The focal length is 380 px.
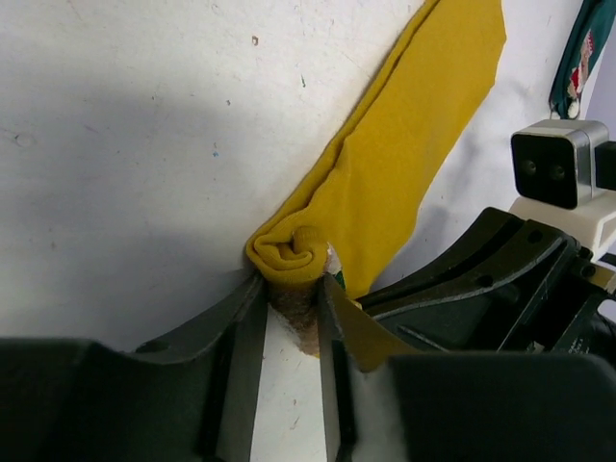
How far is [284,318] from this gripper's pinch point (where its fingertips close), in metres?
0.018

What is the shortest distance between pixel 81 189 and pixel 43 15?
0.132ft

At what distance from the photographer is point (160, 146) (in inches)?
4.38

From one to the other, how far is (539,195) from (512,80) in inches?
5.41

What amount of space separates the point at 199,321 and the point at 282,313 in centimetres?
6.5

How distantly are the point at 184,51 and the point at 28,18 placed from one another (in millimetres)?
37

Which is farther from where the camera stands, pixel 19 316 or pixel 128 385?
pixel 19 316

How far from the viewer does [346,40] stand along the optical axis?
0.156 metres

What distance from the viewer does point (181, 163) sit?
0.117 metres

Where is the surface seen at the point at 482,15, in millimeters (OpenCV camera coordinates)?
(103, -127, 217)

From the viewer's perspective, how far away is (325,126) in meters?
0.160

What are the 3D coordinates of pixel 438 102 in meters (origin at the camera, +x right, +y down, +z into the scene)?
(0.072, -0.072, 0.205)

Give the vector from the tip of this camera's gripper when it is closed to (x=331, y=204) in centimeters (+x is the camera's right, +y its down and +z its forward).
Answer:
(1.7, -3.0, 1.1)

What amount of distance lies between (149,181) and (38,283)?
39mm

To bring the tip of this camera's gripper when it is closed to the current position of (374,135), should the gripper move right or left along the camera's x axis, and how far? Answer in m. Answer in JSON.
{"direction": "right", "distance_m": 0.038}

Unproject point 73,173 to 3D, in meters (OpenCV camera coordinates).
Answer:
(-0.060, -0.015, 0.097)

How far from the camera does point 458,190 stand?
0.276m

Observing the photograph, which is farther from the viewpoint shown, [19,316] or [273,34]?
[273,34]

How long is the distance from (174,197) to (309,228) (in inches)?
2.20

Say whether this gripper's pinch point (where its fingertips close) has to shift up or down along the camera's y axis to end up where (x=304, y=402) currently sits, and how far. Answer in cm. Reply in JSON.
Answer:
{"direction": "down", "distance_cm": 7.3}

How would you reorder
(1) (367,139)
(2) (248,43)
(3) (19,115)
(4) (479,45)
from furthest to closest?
(4) (479,45)
(1) (367,139)
(2) (248,43)
(3) (19,115)

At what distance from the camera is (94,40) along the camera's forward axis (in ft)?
0.305

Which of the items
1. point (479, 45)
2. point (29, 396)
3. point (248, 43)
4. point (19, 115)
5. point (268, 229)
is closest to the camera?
point (29, 396)

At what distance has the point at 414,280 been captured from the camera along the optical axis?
0.196m

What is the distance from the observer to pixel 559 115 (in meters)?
0.403

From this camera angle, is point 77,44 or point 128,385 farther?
point 77,44

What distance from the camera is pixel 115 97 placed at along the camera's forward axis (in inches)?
3.91
